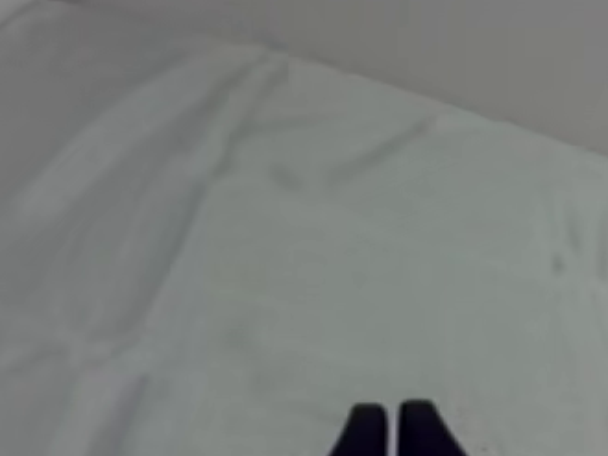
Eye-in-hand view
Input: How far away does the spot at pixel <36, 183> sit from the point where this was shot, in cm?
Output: Looks like 44.3 cm.
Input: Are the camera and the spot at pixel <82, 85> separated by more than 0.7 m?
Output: No.
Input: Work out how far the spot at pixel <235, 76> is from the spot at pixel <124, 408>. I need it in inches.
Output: My estimate is 14.2 in.
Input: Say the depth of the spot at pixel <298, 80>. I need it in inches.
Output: Approximately 25.2 in.
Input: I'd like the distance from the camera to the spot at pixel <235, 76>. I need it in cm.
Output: It's 61.5 cm away.
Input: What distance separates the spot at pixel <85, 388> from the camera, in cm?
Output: The camera is 33.3 cm from the spot at pixel <85, 388>.
